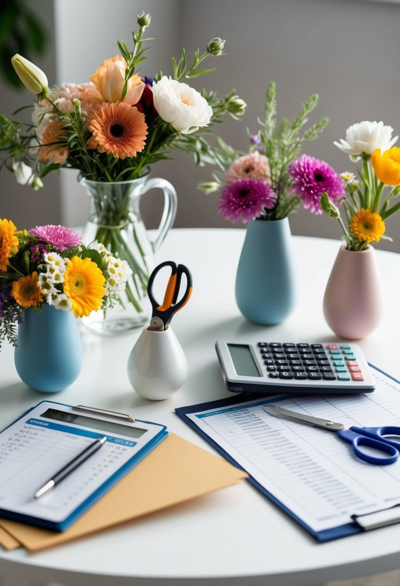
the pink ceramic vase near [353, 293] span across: 0.07 m.
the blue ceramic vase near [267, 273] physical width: 0.07 m.
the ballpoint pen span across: 0.01 m.
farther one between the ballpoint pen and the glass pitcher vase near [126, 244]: The glass pitcher vase.
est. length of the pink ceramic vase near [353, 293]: 0.11 m.
